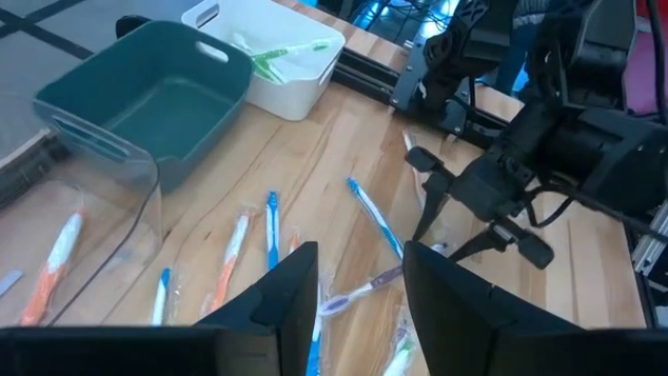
Seen from the camera, pixel [561, 277] lies at a depth of 44.5cm.
When pixel [162, 117] and pixel [371, 41] are compared by distance to the camera, the closer is pixel [162, 117].
Of pixel [126, 56] and pixel [573, 181], the more remote from the camera is pixel [126, 56].
The camera's distance to pixel [132, 136] is greater than its distance to pixel [13, 270] by 10.5cm.
